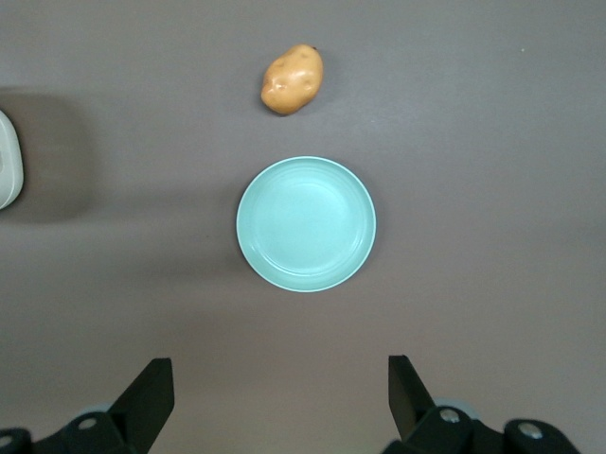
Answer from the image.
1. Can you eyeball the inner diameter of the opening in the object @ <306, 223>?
About 18.0 cm.
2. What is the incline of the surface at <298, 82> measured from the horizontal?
About 11°.
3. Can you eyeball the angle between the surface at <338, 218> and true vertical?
About 88°.
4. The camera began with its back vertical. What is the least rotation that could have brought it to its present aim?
About 78°.
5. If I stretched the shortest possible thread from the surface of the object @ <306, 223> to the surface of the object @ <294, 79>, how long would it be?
About 5.8 cm.
